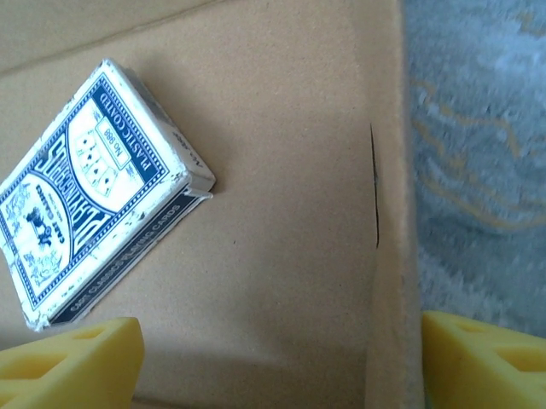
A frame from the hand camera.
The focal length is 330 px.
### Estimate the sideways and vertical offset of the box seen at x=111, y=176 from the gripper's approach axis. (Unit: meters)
left: 0.060; up: 0.029

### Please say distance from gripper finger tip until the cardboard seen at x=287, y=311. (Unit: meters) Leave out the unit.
0.021

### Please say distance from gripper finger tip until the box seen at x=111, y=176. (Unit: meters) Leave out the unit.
0.081

